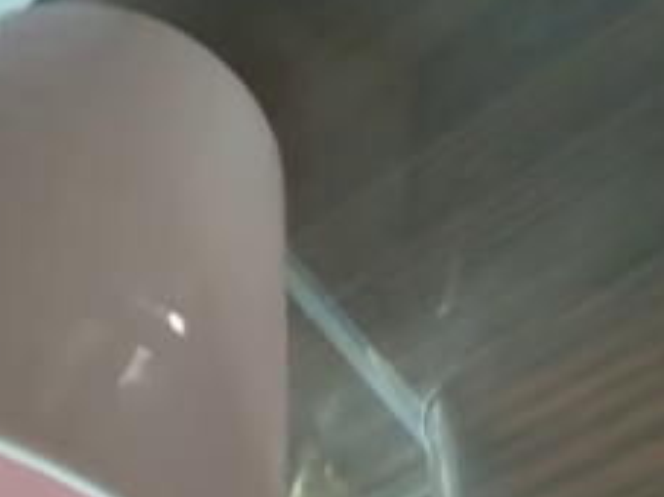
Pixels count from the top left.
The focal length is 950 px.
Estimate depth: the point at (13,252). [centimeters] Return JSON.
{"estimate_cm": 8.5}

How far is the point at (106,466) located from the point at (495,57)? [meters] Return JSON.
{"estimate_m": 0.105}

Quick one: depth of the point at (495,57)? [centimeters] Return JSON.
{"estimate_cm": 15.7}

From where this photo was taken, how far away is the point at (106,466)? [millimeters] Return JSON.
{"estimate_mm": 75}

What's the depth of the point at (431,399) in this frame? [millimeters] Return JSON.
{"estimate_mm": 180}

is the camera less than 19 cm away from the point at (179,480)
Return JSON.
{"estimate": true}

